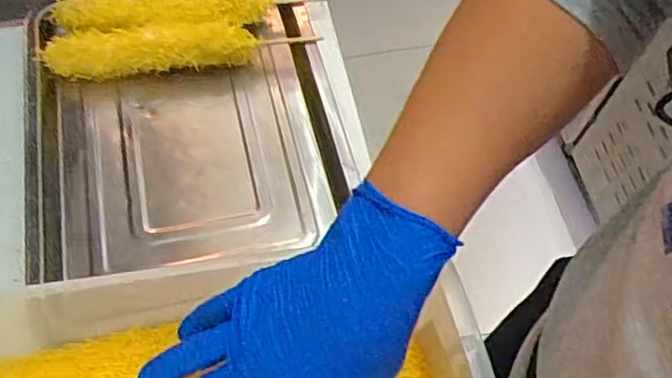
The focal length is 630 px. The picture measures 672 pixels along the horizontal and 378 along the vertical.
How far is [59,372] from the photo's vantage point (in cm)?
40.7

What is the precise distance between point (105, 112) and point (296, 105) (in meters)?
0.168

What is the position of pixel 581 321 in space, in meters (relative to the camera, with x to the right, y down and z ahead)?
(0.117, 0.063, 0.301)

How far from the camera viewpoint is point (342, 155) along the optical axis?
0.523m

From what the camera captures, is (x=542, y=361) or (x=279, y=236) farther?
(x=279, y=236)

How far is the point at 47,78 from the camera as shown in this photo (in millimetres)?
544

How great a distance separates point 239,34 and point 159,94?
90mm

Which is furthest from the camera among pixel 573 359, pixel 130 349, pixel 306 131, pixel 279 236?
pixel 306 131

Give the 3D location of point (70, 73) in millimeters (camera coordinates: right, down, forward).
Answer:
(-233, -101, 556)

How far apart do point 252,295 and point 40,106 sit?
0.299 metres

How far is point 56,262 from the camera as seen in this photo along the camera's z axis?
0.473 m

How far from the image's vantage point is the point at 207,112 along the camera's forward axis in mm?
585

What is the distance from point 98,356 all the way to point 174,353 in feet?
0.240

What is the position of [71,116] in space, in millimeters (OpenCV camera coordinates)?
(-226, -62, 541)

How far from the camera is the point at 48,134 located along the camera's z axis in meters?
0.527

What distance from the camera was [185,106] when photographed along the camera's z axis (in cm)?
58.0

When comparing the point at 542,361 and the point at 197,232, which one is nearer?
the point at 542,361

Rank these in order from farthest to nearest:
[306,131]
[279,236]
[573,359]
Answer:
[306,131] > [279,236] > [573,359]

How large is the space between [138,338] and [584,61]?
0.314 m

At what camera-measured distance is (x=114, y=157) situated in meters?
0.537

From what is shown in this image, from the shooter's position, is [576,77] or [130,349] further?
[130,349]

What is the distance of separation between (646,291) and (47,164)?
0.453m

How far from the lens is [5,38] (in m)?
0.587
